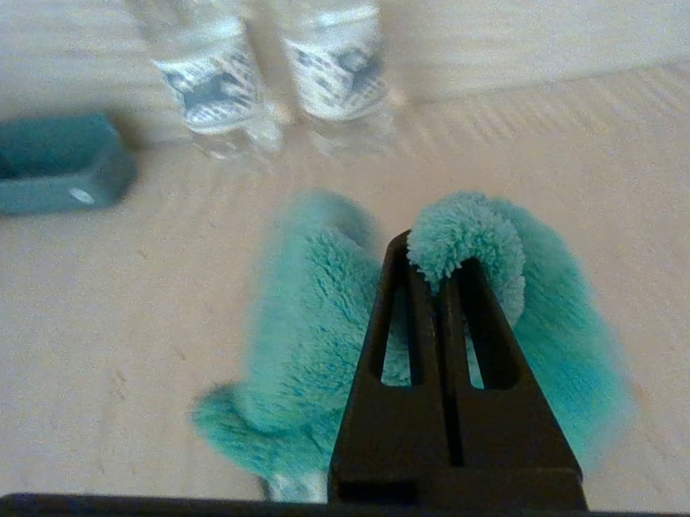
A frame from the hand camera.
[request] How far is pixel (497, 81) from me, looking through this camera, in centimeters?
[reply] about 46.9 centimeters
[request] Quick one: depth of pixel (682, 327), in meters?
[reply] about 0.258 meters
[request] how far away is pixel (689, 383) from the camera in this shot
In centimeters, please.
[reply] about 23.7 centimeters
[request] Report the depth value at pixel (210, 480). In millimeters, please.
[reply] about 261 millimeters
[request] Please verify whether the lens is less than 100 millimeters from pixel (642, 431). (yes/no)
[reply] no
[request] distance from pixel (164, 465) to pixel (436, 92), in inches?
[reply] about 15.8 inches
